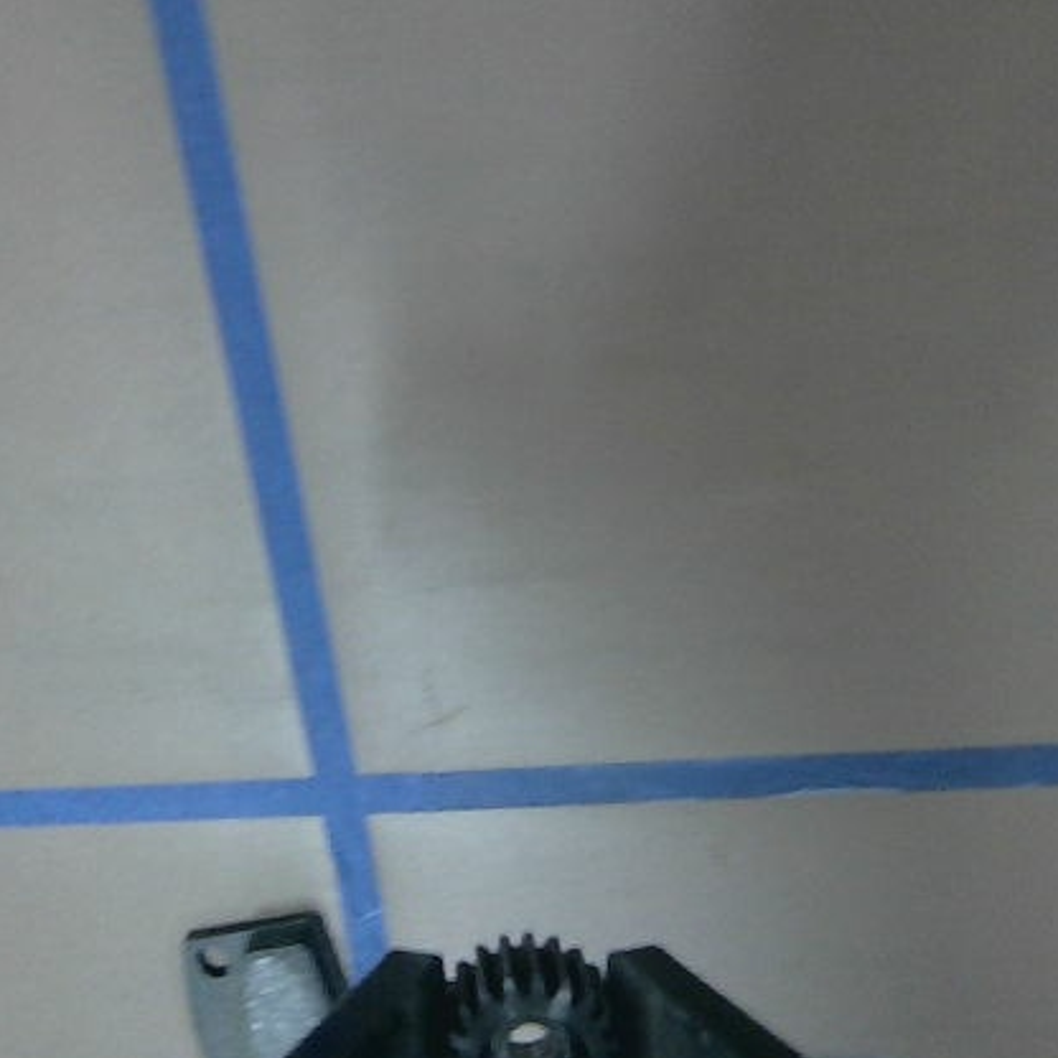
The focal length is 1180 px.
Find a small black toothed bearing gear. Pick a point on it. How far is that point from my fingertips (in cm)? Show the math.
Where the fingertips would meet: at (520, 994), depth ≈ 16.0 cm
Small black toothed bearing gear: at (555, 998), depth ≈ 14.2 cm
Forward = object depth - fingertip depth = 14.2 - 16.0 = -1.8 cm
Right of the fingertips ≈ 0.3 cm
Down from the fingertips ≈ -0.6 cm
Distance = sqrt(forward^2 + right^2 + down^2) = sqrt((-1.8)^2 + 0.3^2 + (-0.6)^2) = 1.9 cm
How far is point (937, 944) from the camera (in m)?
0.263
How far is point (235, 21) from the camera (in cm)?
21.2
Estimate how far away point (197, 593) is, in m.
0.252
